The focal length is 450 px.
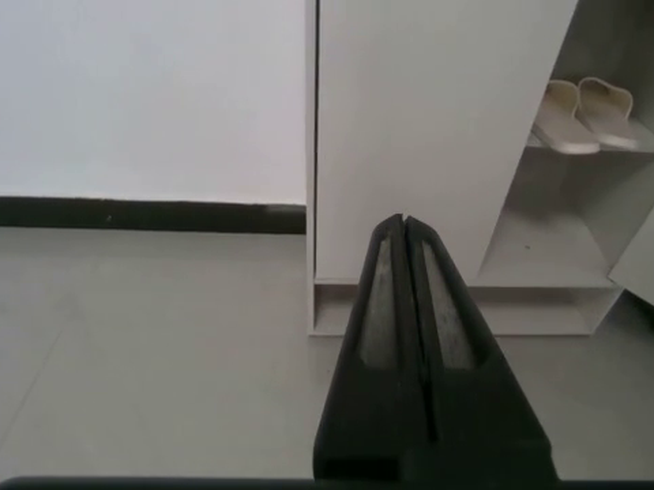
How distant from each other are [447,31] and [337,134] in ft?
0.444

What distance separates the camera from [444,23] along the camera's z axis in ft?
1.234

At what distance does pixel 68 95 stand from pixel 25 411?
0.444 m

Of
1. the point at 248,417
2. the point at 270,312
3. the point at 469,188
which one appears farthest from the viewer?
the point at 270,312

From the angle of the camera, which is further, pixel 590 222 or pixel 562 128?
pixel 590 222

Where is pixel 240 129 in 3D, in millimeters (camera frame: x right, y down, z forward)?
(-135, -182, 725)

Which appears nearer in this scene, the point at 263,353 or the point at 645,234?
the point at 645,234

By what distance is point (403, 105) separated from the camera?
0.425m

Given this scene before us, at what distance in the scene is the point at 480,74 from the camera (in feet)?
1.333

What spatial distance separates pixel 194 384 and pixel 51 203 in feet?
1.411

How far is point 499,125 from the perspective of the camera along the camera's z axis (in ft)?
1.454

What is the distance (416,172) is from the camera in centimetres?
47.6

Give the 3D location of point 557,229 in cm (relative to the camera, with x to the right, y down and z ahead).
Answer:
(37.4, -2.6, 69.2)

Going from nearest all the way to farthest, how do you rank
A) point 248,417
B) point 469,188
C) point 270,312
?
point 469,188, point 248,417, point 270,312

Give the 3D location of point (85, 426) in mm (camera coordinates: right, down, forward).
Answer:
(-305, 231, 590)

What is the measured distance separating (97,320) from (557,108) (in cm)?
72.6

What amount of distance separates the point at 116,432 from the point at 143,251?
12.73 inches

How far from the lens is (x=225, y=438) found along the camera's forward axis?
578 mm

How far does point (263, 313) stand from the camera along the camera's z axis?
2.361ft

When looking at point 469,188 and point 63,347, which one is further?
point 63,347

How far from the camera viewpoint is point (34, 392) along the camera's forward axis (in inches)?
24.62

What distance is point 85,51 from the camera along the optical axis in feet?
2.136

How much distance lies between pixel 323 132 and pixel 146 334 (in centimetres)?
44.1
